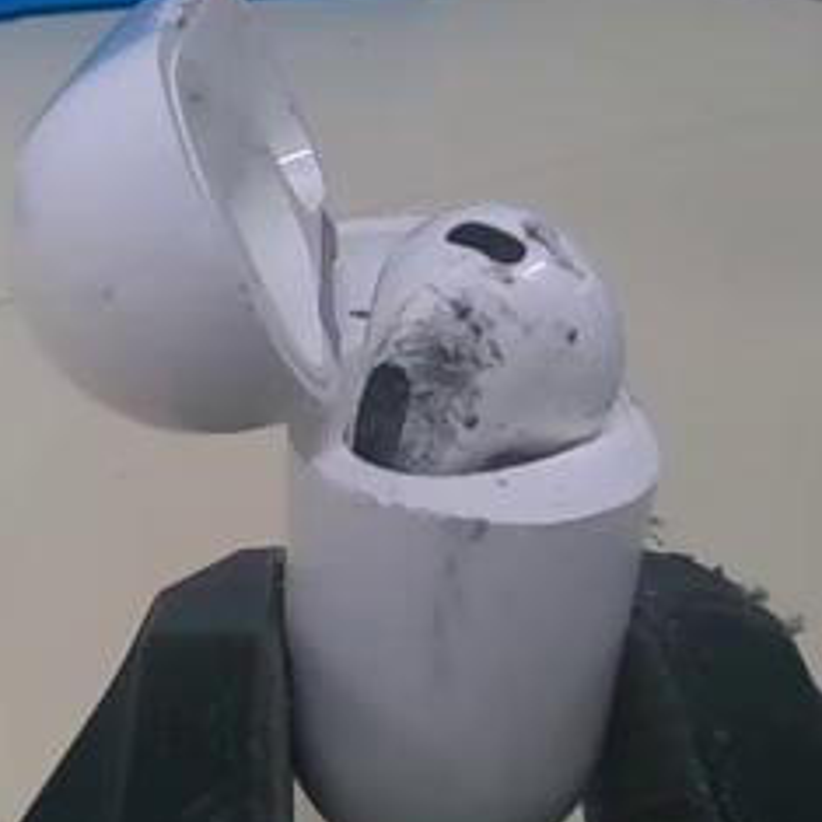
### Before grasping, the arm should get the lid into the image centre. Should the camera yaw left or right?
Left

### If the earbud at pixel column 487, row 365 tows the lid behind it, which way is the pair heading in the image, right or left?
Right

